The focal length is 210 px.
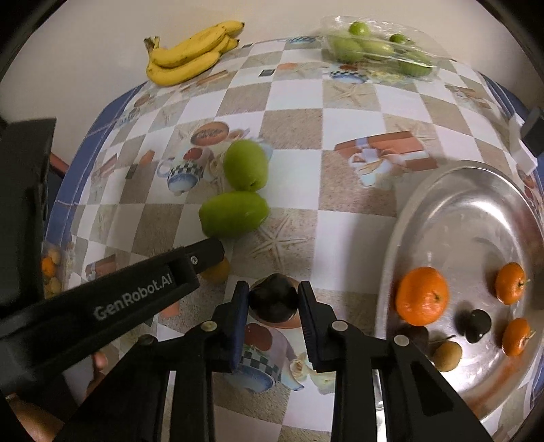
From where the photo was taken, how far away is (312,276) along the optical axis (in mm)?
153

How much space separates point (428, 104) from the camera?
16.7cm

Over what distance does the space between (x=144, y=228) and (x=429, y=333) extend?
0.298m

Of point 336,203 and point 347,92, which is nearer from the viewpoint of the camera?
point 336,203

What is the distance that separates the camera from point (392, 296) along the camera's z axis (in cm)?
11.5

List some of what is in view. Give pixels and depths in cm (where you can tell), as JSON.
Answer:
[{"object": "dark plum", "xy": [274, 299], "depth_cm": 11.2}, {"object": "steel tray", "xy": [469, 211]}]

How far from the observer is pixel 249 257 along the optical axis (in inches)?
6.66

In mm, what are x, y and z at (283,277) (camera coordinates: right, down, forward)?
(8, 26, 122)

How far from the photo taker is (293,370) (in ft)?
0.437

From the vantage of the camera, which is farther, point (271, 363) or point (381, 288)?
point (271, 363)

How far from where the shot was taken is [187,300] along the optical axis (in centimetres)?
17.1

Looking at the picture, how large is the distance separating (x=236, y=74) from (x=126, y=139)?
227 mm

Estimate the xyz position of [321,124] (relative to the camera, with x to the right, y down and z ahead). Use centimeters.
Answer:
(5.2, -11.2, 18.9)

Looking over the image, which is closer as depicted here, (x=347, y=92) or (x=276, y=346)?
(x=276, y=346)

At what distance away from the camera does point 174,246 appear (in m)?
0.191

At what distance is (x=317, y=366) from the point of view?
6.6 centimetres

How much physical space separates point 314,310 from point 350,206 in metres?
0.099

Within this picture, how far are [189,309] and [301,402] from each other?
124 mm
